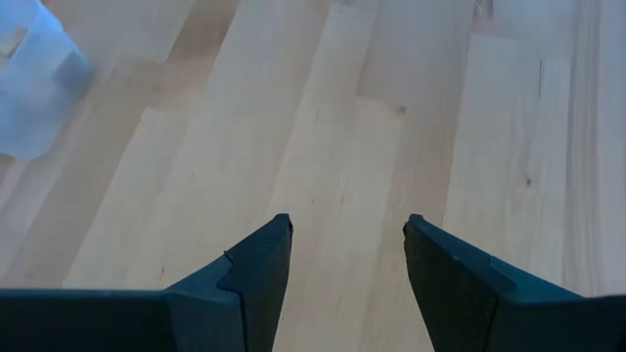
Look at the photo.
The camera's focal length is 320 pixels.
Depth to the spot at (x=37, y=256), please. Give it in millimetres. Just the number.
255
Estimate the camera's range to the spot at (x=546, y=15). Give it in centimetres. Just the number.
31.0
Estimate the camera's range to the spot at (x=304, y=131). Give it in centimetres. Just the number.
28.0
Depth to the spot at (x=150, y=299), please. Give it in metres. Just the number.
0.036
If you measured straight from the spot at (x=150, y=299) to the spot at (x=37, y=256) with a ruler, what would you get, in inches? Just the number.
12.0
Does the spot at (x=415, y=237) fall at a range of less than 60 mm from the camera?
No
